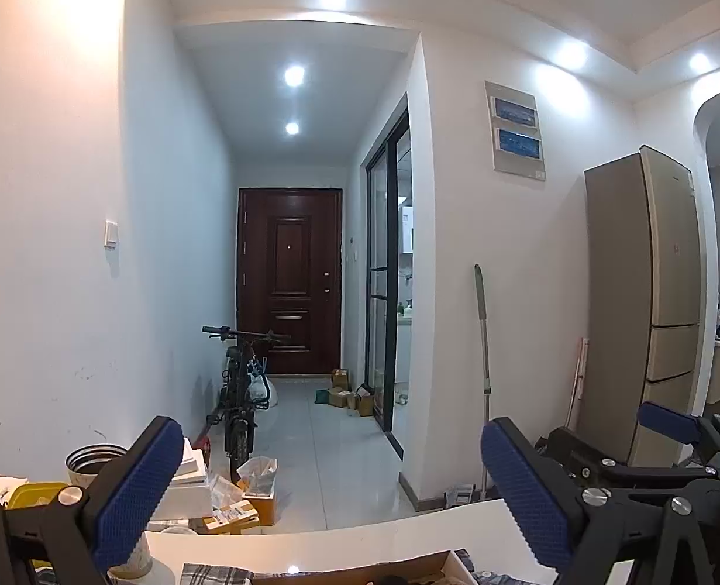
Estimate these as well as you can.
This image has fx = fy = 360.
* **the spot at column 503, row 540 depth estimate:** 0.40 m
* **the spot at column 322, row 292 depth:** 4.13 m
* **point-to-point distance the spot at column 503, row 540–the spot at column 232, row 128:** 3.32 m
